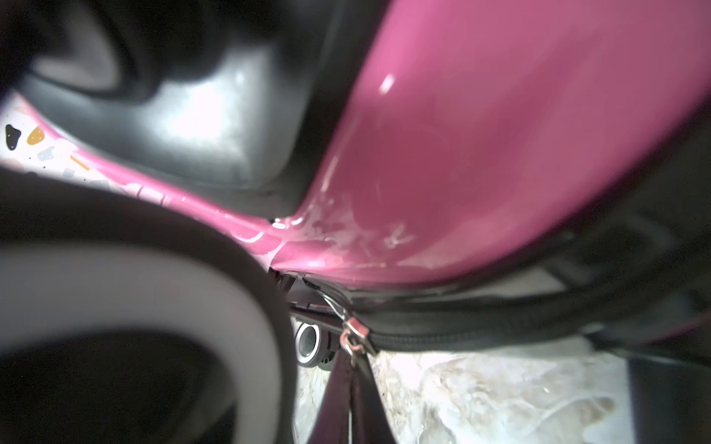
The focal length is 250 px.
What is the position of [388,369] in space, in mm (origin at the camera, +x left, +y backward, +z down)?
(-37, -241, 134)

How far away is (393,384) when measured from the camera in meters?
0.229

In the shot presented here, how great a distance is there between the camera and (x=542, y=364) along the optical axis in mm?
135

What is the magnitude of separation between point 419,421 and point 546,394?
99 mm

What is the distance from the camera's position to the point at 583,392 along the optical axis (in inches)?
4.63

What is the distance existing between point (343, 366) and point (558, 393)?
0.396 feet

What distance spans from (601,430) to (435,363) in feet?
0.325

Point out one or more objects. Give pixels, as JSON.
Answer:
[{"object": "wheel", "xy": [134, 292]}]

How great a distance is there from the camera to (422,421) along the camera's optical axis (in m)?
0.190

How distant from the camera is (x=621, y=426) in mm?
104

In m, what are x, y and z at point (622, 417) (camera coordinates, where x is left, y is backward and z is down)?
(-0.115, -0.105, 0.077)

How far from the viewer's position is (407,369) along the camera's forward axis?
22.0 cm

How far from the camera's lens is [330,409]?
67 millimetres

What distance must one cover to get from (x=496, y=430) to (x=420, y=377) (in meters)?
0.066

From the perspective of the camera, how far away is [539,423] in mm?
128
